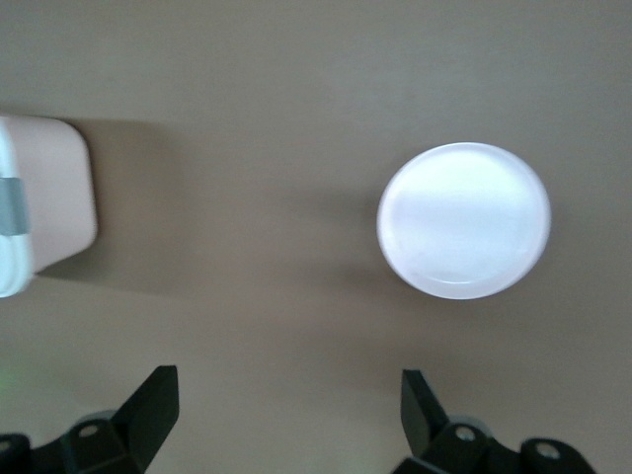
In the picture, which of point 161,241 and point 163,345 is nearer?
point 161,241

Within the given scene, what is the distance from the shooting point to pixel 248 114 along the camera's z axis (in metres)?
0.486

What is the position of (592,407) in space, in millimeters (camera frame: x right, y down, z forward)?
(338, 208, 466)

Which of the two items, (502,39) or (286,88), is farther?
(286,88)

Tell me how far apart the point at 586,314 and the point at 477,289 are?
0.414 feet

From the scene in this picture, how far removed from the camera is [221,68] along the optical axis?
1.576 feet

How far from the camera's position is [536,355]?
1.539 feet

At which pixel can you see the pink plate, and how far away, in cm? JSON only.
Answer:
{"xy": [465, 218], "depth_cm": 44.8}

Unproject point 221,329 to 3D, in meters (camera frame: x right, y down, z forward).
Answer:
(-0.146, 0.137, 0.574)

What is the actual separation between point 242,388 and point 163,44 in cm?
50.2

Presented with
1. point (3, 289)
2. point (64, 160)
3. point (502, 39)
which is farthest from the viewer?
point (64, 160)

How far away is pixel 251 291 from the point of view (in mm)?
547

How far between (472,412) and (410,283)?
0.197 metres

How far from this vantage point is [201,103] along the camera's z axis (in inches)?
19.60

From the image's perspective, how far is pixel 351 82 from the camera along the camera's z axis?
0.447 metres

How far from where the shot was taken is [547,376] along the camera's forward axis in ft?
1.546

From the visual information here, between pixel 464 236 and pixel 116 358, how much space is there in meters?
0.588

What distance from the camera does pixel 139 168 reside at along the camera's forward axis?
543 mm
